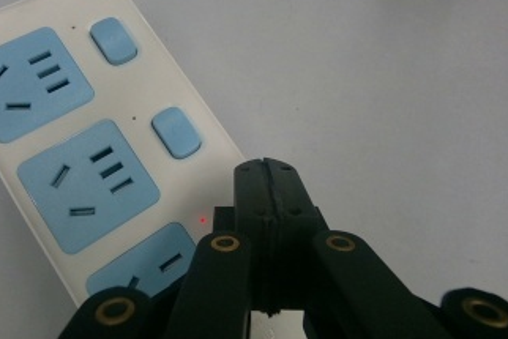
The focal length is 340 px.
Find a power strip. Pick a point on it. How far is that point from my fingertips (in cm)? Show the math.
Where the fingertips would meet: pixel (259, 188), depth ~ 11.4 cm
Power strip: pixel (111, 149), depth ~ 11.5 cm
Forward = object depth - fingertip depth = 11.5 - 11.4 = 0.1 cm
Right of the fingertips ~ -5.0 cm
Down from the fingertips ~ -1.3 cm
Straight-line distance = sqrt(forward**2 + right**2 + down**2) = sqrt(0.1**2 + (-5.0)**2 + (-1.3)**2) = 5.2 cm
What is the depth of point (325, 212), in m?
0.152
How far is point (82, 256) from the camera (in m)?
0.105
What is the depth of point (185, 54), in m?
0.163
